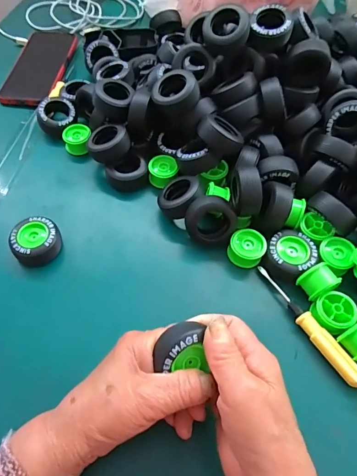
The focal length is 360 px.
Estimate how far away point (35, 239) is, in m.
0.353
